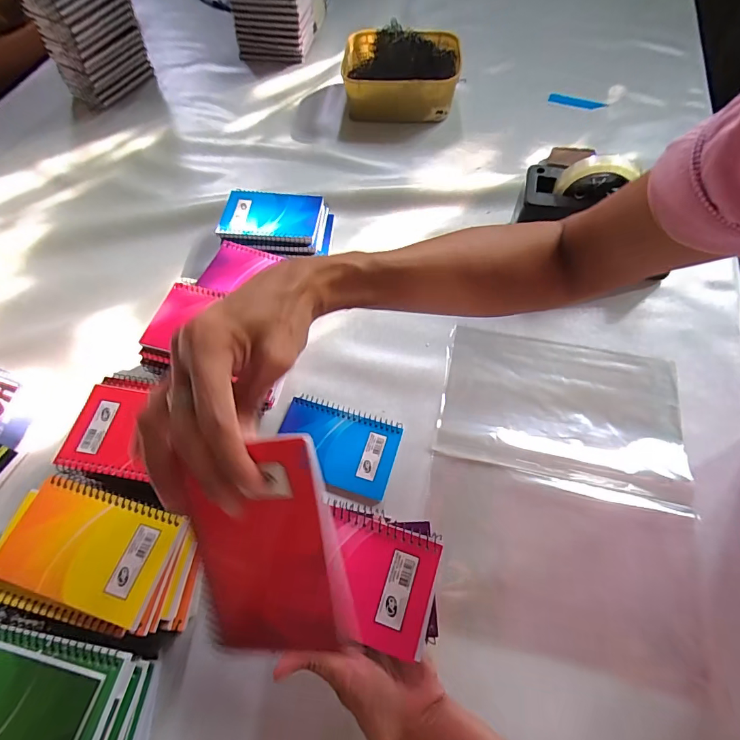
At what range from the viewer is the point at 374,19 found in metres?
1.007

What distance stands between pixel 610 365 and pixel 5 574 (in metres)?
0.618

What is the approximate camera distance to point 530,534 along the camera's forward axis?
16.00 inches

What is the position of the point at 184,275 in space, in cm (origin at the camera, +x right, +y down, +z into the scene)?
(-25.6, -13.1, 57.7)

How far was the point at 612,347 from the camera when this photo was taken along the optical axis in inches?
20.02

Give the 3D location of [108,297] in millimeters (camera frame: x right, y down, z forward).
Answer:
(-359, -99, 572)

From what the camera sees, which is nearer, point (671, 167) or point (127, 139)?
point (671, 167)

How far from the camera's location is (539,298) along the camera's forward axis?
1.084 ft

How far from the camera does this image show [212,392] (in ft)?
0.648

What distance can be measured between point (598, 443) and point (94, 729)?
489 millimetres

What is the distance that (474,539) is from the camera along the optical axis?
403 millimetres

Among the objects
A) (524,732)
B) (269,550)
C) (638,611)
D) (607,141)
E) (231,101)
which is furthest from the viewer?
(231,101)

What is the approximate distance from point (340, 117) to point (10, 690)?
851mm

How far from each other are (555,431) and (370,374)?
0.705 ft

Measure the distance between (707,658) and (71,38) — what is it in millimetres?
1174

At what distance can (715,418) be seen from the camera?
45.1 cm

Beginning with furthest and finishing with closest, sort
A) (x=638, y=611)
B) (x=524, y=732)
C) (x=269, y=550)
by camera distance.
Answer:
(x=638, y=611) > (x=524, y=732) > (x=269, y=550)

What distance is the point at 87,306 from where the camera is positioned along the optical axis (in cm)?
56.2

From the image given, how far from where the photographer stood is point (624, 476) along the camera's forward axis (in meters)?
0.431

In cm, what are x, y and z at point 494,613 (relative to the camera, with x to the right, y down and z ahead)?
(11.1, 21.6, 37.0)

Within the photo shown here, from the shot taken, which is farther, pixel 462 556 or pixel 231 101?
pixel 231 101

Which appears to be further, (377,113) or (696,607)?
(377,113)

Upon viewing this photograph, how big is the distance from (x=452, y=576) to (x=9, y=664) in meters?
0.343
